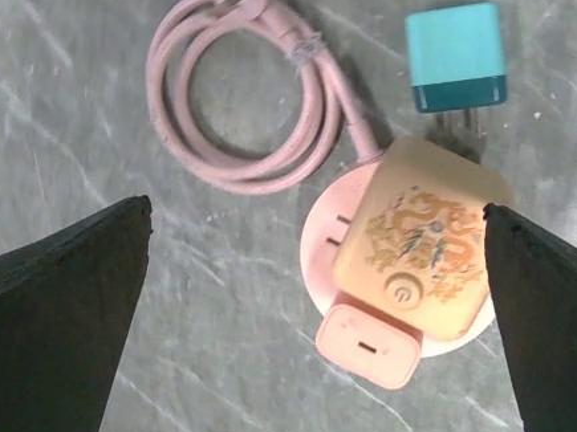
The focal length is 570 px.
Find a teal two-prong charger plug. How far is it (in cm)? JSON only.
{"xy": [455, 53], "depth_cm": 25.1}
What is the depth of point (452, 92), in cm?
25.3
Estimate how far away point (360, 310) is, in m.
0.23
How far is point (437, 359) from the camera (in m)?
0.31
